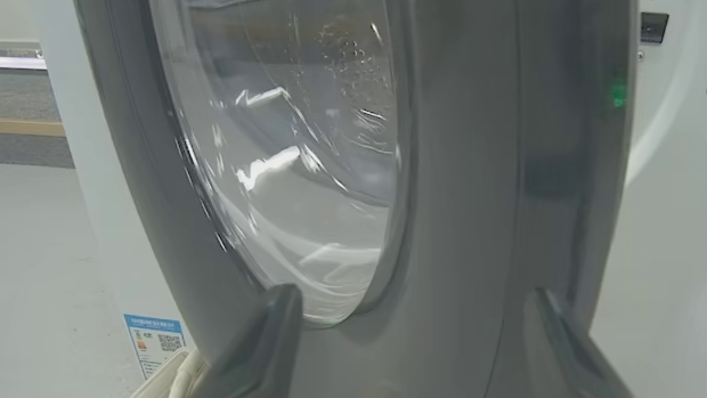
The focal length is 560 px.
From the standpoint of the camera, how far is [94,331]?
0.851 meters

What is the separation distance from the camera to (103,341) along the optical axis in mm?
827

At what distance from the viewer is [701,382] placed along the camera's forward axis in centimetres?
69.8

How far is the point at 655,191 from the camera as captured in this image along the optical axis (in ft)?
1.454

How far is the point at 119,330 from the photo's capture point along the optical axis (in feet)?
2.774

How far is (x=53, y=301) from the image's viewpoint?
3.019 ft

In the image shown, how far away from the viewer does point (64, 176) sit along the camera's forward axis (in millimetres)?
1326

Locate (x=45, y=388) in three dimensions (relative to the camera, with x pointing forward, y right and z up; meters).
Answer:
(0.749, -0.394, -0.244)

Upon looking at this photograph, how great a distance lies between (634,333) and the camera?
20.18 inches

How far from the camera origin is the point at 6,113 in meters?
1.397

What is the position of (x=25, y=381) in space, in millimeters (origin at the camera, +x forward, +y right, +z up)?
(762, -426, -239)
